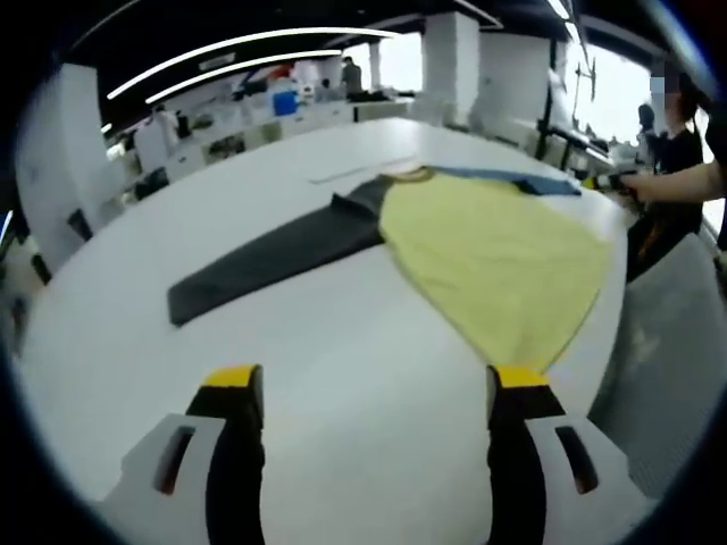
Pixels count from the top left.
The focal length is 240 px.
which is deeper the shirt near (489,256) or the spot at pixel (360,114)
It's the spot at pixel (360,114).
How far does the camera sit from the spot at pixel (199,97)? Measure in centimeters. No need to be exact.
Maybe 348 centimeters.
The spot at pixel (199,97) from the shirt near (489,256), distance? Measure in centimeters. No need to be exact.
My estimate is 671 centimeters.
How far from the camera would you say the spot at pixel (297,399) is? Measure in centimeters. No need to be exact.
Roughly 17 centimeters.
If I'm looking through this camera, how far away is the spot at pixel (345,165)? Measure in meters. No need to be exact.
Around 0.56 meters.
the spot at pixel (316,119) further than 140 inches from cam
no
